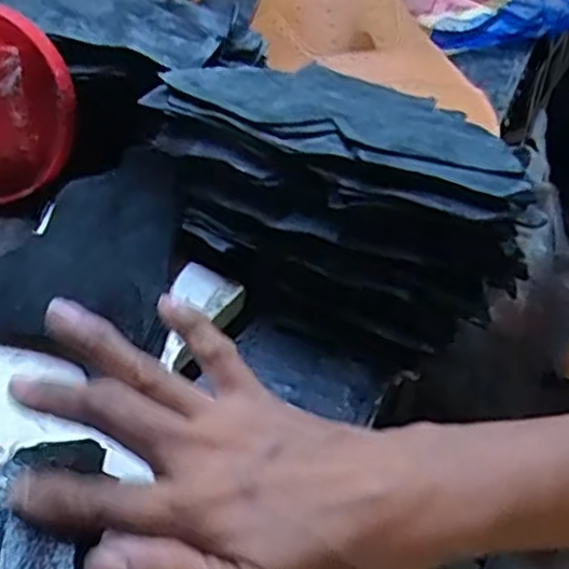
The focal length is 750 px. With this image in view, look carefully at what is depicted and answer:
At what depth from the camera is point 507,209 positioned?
0.352 meters

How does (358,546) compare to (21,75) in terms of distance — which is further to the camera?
(21,75)

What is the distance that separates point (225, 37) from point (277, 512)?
33.3cm

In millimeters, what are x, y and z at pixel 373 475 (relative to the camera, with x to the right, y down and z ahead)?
(31, 67, 262)

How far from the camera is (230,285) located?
423 mm

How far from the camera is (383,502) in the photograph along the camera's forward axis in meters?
0.254

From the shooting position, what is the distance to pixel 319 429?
0.282 metres

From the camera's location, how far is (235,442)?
266 millimetres

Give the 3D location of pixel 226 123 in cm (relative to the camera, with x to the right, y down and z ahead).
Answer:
(-3.0, -8.4, 39.6)

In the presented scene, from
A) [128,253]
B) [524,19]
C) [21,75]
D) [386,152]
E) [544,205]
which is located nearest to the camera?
[386,152]

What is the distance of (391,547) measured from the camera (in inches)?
9.89

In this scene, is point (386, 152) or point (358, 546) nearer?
point (358, 546)

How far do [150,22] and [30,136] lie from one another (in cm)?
10.5

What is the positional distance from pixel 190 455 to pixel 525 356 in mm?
1169

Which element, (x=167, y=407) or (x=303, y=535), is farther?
(x=167, y=407)

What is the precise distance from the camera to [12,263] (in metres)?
0.411

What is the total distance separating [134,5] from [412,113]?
0.206 meters

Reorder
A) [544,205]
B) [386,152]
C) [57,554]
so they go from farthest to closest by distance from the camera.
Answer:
[544,205]
[386,152]
[57,554]

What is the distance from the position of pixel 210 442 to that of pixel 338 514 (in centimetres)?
5.2

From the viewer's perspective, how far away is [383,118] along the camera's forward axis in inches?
15.84

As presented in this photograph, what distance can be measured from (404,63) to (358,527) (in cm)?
47.1

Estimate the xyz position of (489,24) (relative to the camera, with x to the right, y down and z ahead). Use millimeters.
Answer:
(195, -247, 732)

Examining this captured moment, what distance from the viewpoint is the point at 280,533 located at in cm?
24.5
